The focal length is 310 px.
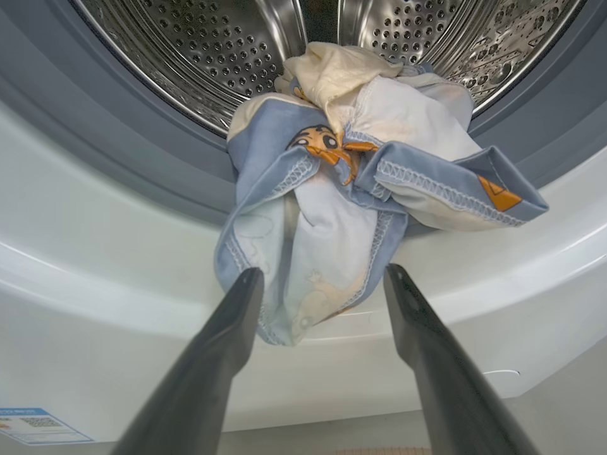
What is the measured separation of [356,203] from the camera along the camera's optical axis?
14.5 cm

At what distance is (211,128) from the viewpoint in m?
0.233

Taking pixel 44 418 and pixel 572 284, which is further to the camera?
pixel 44 418

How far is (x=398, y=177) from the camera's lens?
0.404 feet

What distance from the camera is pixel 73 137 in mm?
137

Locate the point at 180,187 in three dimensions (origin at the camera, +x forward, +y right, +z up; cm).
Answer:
(16.6, -6.4, 2.1)

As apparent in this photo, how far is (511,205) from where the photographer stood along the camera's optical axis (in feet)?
0.368

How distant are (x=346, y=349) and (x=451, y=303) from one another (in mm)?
86

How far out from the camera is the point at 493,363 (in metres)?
0.305

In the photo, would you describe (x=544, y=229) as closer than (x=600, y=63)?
No

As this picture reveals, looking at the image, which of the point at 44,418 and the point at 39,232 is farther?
the point at 44,418

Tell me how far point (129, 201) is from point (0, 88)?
62mm

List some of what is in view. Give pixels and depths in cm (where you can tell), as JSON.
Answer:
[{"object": "steel drum", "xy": [231, 56]}, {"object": "hanging clothes", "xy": [332, 208], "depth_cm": 14.3}, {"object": "blue sticker", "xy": [23, 424], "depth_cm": 28.7}]

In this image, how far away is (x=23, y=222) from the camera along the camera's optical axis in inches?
6.15

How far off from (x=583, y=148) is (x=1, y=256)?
1.030ft

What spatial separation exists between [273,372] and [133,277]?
13.0cm

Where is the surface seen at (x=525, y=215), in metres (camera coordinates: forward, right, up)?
(0.113, 0.086, 0.005)

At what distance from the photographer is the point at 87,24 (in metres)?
0.183
